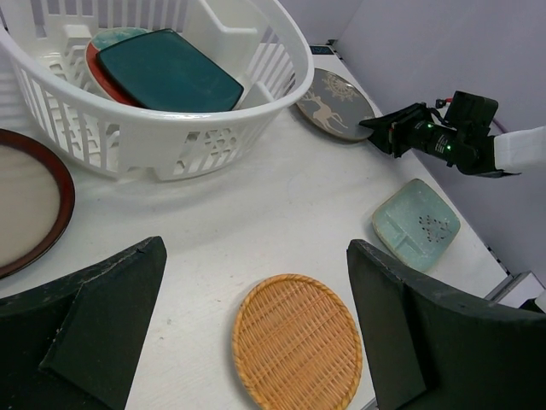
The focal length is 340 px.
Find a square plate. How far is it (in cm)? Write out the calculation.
Location: (415, 224)
Opposite edges: (390, 199), (443, 252)
Size in the image = sqrt((443 - 390)^2 + (252 - 199)^2) = 75 px
True size ≈ 13.4 cm
Depth = focal length * true size / size in the image = 340 * 13.4 / 75 = 60.7 cm
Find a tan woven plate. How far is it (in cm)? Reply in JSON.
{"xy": [296, 339], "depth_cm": 42.4}
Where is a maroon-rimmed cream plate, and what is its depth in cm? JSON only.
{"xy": [20, 172], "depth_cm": 40.4}
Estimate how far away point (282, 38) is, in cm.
54.8
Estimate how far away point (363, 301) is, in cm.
12.6
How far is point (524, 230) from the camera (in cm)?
68.9
